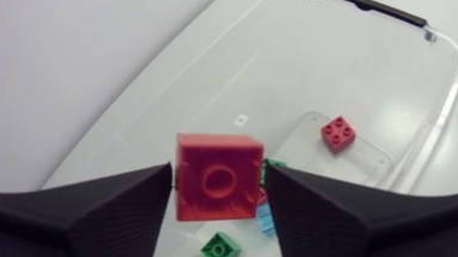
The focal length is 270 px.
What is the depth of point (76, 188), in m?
0.061
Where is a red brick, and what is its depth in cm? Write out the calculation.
Pixel: (219, 175)
Edge pixels: (174, 177), (259, 177)
Apparent span = 259 - 174 = 85 px
Real span: about 3.2 cm
Depth = focal length * real span / apparent span = 270 * 3.2 / 85 = 10.2 cm
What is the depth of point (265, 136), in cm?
35.7
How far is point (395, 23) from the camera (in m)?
0.375
